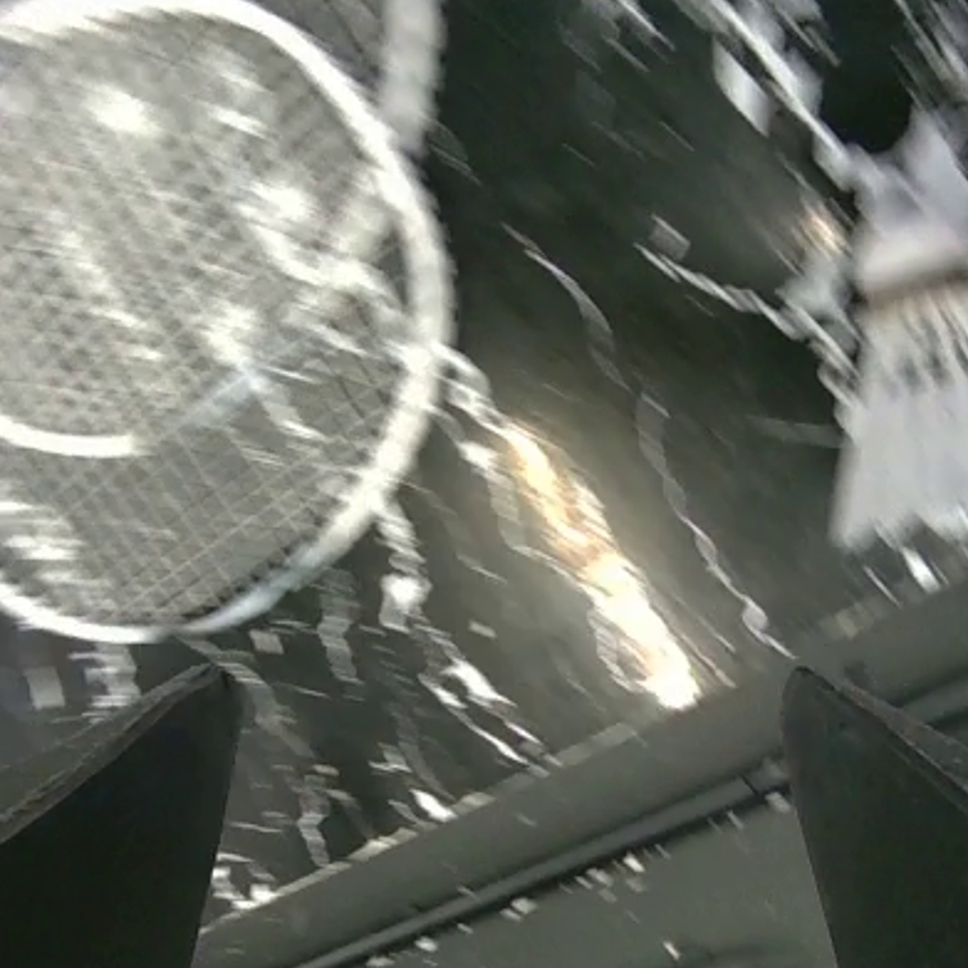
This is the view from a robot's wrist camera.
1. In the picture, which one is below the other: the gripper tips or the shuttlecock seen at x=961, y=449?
The gripper tips
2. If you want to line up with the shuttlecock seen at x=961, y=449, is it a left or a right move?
Right
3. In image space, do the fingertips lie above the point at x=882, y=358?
No
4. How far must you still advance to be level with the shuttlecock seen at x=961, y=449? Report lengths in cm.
11.3 cm
